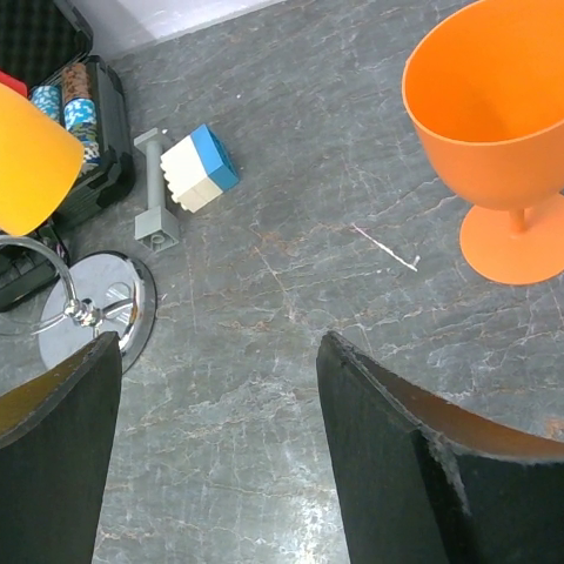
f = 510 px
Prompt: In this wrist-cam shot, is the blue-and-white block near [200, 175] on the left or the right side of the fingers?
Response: left

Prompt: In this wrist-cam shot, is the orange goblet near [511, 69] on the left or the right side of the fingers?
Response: right

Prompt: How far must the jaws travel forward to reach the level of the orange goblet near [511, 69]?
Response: 167 mm

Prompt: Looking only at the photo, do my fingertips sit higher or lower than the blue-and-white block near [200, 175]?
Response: lower

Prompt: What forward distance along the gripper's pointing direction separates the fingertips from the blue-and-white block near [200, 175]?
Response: 304 mm

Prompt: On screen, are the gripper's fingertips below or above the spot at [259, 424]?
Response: above

